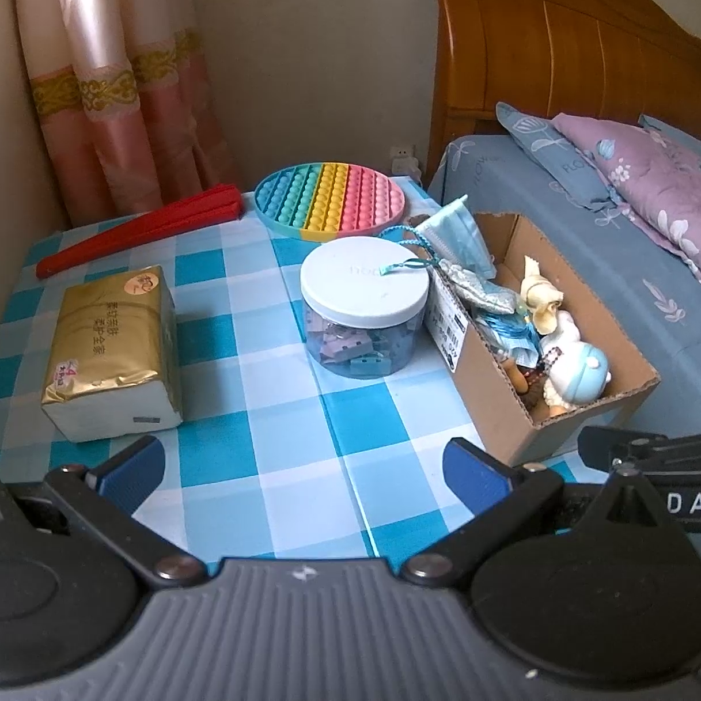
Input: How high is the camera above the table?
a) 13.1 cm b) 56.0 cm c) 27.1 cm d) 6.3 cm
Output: c)
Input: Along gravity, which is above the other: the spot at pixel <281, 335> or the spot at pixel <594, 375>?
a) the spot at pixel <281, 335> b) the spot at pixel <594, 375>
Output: b)
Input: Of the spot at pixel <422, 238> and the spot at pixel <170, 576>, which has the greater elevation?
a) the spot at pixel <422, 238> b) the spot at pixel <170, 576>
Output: b)
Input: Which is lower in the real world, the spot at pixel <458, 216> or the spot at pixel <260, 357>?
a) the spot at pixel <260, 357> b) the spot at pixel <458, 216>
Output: a)
